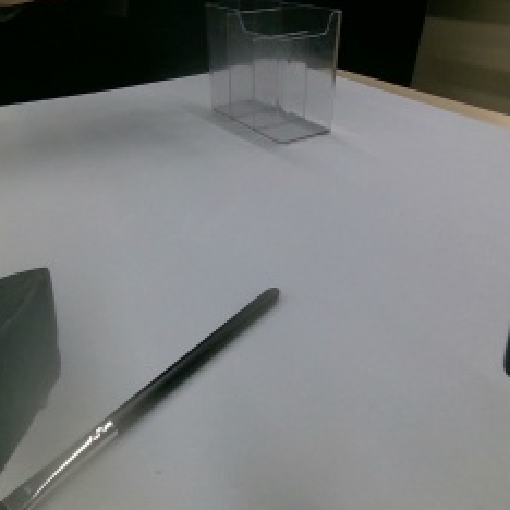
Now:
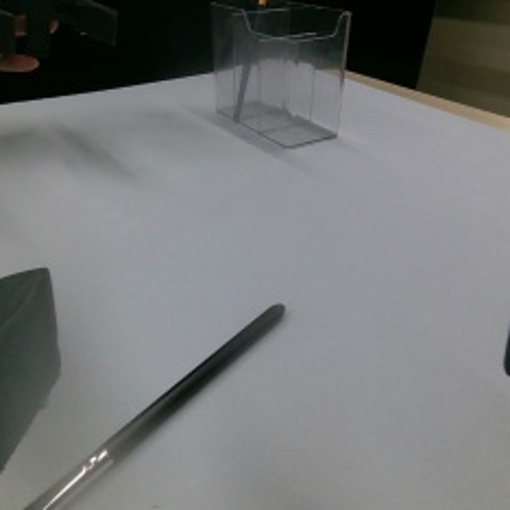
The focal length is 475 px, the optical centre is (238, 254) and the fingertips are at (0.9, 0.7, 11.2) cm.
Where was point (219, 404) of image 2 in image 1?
[215, 381]
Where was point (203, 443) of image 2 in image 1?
[201, 416]
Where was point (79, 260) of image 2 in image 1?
[77, 257]
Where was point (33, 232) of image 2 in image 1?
[32, 230]
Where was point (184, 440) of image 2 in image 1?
[183, 414]
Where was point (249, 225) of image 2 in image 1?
[245, 217]
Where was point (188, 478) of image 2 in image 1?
[187, 447]
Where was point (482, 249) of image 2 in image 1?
[476, 240]
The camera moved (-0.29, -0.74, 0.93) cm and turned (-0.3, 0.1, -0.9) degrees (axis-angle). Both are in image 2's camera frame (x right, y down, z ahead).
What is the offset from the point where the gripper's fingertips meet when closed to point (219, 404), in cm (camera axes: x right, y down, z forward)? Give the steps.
In image 1: (215, 381)
Lens distortion: small
Corrected for the turn = (215, 381) rotated by (0.3, -0.1, 0.9) degrees = (212, 378)
Shift in y = 378 − 404 = -26 px
Pixels from centre = 378 − 254 = 124 px
Depth = (focal length × move down − pixels from centre × move ahead) ÷ shift = (475 × (-0.74) − 124 × 0.93) ÷ (-26) = (-351.5 − 115.32) ÷ (-26) = -466.82 ÷ (-26) = 18.0 cm
Right of the camera = (x − centre x) × depth ÷ focal length = (219 − 238) × 18.0 ÷ 475 = -0.7 cm
Down from the camera = (y − centre y) × depth ÷ focal length = (404 − 254) × 18.0 ÷ 475 = 5.7 cm
Offset = (right, down, depth) − fingertips = (-0.7, 5.7, 18.0) − (0.9, 0.7, 11.2) = (-1.6, 5.0, 6.8) cm
Between the fingers? no
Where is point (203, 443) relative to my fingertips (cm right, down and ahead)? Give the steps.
In image 1: (201, 416)
Lens distortion: small
Corrected for the turn = (201, 416) rotated by (0.3, -0.1, 0.9) degrees = (198, 413)
Shift in y = 413 − 443 = -30 px
Pixels from centre = 413 − 254 = 159 px
Depth = (focal length × move down − pixels from centre × move ahead) ÷ shift = (475 × (-0.74) − 159 × 0.93) ÷ (-30) = (-351.5 − 147.87) ÷ (-30) = -499.37 ÷ (-30) = 16.6 cm
Right of the camera = (x − centre x) × depth ÷ focal length = (203 − 238) × 16.6 ÷ 475 = -1.2 cm
Down from the camera = (y − centre y) × depth ÷ focal length = (443 − 254) × 16.6 ÷ 475 = 6.6 cm
Offset = (right, down, depth) − fingertips = (-1.2, 6.6, 16.6) − (0.9, 0.7, 11.2) = (-2.1, 5.9, 5.4) cm
Between the fingers? no
